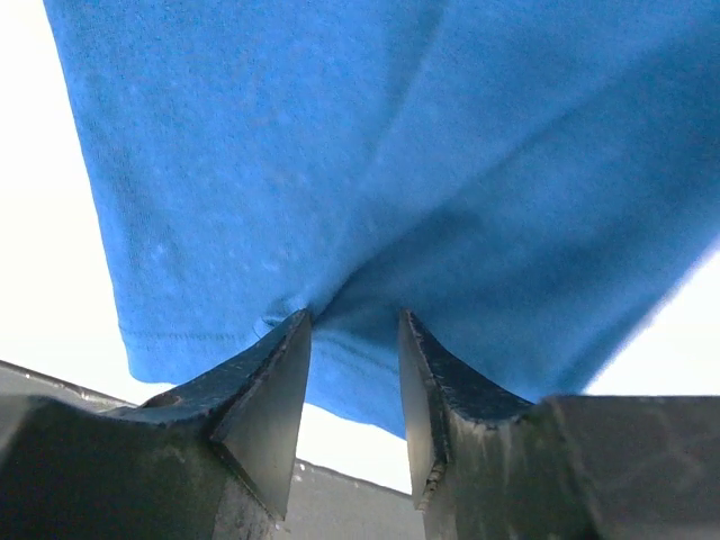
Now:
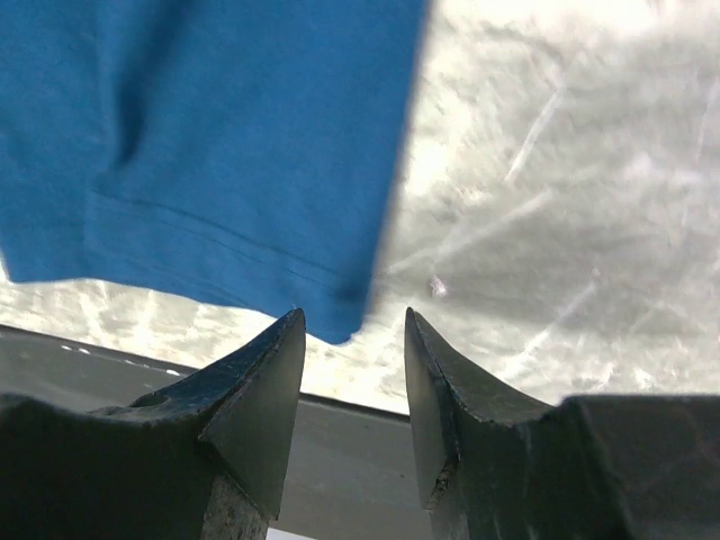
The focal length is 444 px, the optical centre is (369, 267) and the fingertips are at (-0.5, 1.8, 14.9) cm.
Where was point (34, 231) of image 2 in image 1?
[174, 339]
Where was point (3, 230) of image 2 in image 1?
[140, 334]
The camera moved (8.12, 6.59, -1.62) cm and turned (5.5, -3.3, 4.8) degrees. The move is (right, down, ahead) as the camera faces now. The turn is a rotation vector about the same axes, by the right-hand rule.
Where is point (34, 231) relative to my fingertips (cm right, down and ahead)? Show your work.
In image 1: (174, 339)
Lens distortion: small
With the camera's turn undone = (174, 339) rotated by (-5.5, 3.3, -4.8) degrees = (208, 396)
Disparity in x = 208 - 34 = 174 px
Pixels from centre = 208 - 369 = -161 px
Depth = (focal length · move right - pixels from centre · move ahead) / disparity = (444 · 8.12 - (-161) · (-1.62)) / 174 = (3605.28 - 260.82) / 174 = 3344.46 / 174 = 19.2 cm
Right of the camera ≈ -14.7 cm
Down from the camera ≈ -1.6 cm
From the fingertips = (right, down, depth) - fingertips = (-14.7, -1.6, 19.2) - (-0.5, 1.8, 14.9) = (-14.2, -3.4, 4.3) cm
Between the fingers? no
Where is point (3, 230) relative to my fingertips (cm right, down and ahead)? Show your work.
In image 1: (140, 334)
Lens distortion: small
With the camera's turn undone = (140, 334) rotated by (-5.5, 3.3, -4.8) degrees = (175, 394)
Disparity in x = 175 - 3 = 172 px
Pixels from centre = 175 - 369 = -194 px
Depth = (focal length · move right - pixels from centre · move ahead) / disparity = (444 · 8.12 - (-194) · (-1.62)) / 172 = (3605.28 - 314.28) / 172 = 3291 / 172 = 19.1 cm
Right of the camera ≈ -15.9 cm
Down from the camera ≈ -1.7 cm
From the fingertips = (right, down, depth) - fingertips = (-15.9, -1.7, 19.1) - (-0.5, 1.8, 14.9) = (-15.4, -3.5, 4.2) cm
Between the fingers? no
